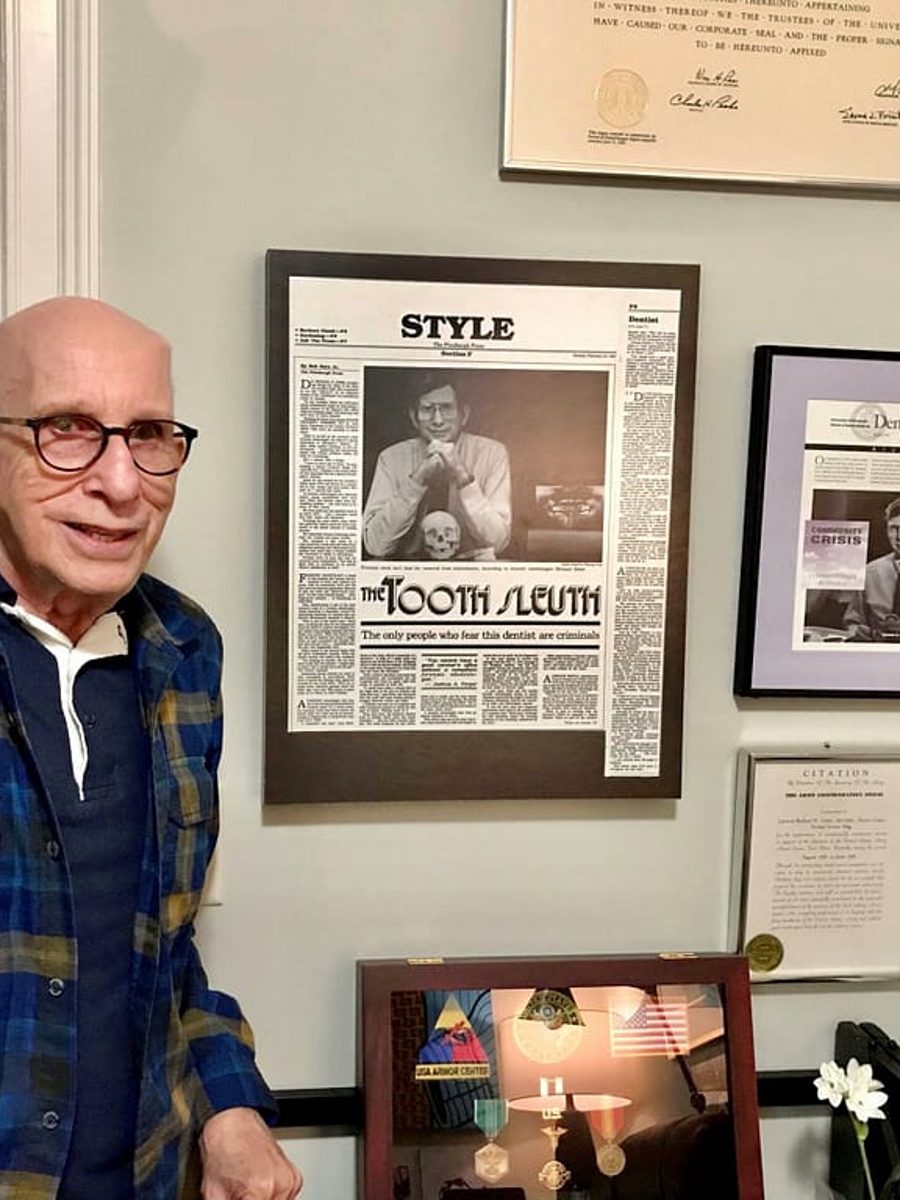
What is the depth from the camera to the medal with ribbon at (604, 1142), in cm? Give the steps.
Opposite edges: (612, 1097), (610, 1177)
True size parallel to the image plane ≈ 8.9 cm
Size in pixels = √((612 - 610)² + (1177 - 1097)²) = 80 px
Focal length ≈ 1090 px
Distance = focal length × true size / size in pixels = 1090 × 8.9 / 80 = 121.3 cm
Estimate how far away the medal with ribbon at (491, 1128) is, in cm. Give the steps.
Opposite edges: (491, 1098), (491, 1183)
True size parallel to the image plane ≈ 9.4 cm
Size in pixels = 1183 - 1098 = 85 px
Distance = focal length × true size / size in pixels = 1090 × 9.4 / 85 = 120.5 cm
